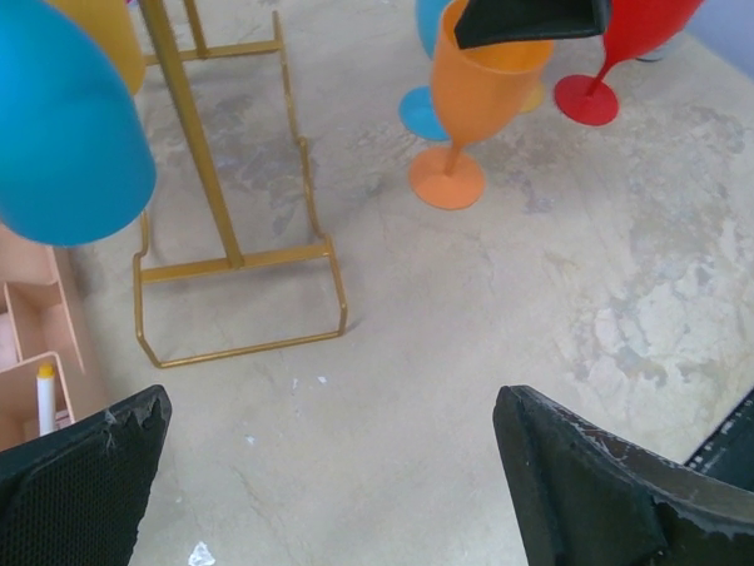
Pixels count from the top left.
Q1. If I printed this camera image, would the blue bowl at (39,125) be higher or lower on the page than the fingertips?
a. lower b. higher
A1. b.

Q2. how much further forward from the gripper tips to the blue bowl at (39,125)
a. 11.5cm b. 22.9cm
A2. a.

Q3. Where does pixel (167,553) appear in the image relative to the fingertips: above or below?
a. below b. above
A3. a.

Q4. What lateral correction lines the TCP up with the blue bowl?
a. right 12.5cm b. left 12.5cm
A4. b.

